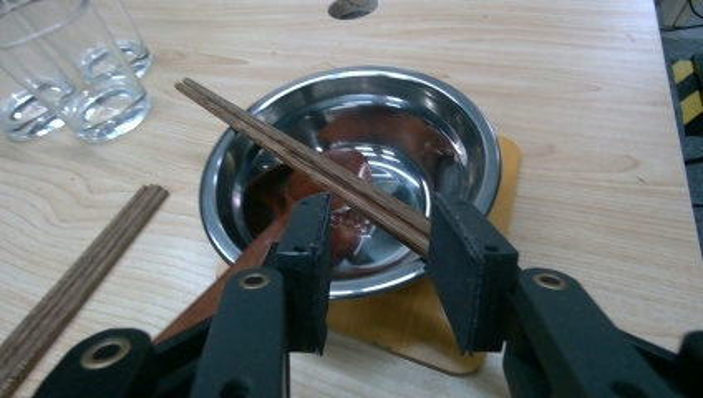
[request] How far back from the lens is the spot at pixel (566, 251)?
(a) 0.117 m
(b) 0.261 m
(c) 0.174 m
[reply] c
[request] Is the chopsticks @ (314, 165) farther from the camera than the spot at pixel (60, 95), or is it the other way around?
(a) the spot at pixel (60, 95)
(b) the chopsticks @ (314, 165)
[reply] a
[request] I need the actual distance from the bowl @ (463, 125) to the chopsticks @ (314, 165), not the on-screen one.
(a) 0.173 m
(b) 0.113 m
(c) 0.074 m
[reply] c
[request] Quick one: depth of the bowl @ (463, 125)?
(a) 0.061 m
(b) 0.122 m
(c) 0.086 m
(d) 0.172 m
[reply] d
[request] At what distance from the camera does the spot at pixel (135, 87) appear?
(a) 0.285 m
(b) 1.217 m
(c) 0.589 m
(d) 2.516 m
[reply] a
[request] When you look at this picture and think about how far things are from the camera, which would you say is nearer, the spot at pixel (402, 153) or the spot at pixel (330, 305)?
(a) the spot at pixel (402, 153)
(b) the spot at pixel (330, 305)
[reply] b
